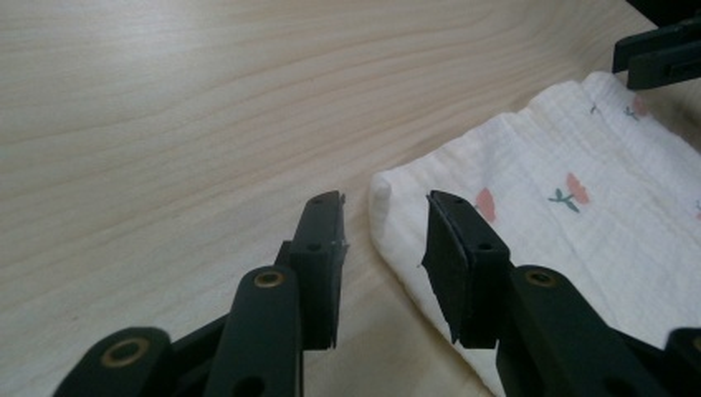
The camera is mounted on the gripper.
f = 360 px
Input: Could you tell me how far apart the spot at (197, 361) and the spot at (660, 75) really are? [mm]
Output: The distance separating the spot at (197, 361) and the spot at (660, 75) is roughly 315mm.
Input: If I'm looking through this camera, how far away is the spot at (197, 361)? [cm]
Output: The spot at (197, 361) sits 6.1cm from the camera.
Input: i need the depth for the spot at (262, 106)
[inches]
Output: The distance between the lens and the spot at (262, 106) is 5.8in.
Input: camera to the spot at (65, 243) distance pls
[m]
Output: The distance from the camera to the spot at (65, 243) is 0.098m.
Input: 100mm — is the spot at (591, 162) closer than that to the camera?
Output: No
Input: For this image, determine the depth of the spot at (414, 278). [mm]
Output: From the viewpoint of this photo, the spot at (414, 278) is 121mm away.
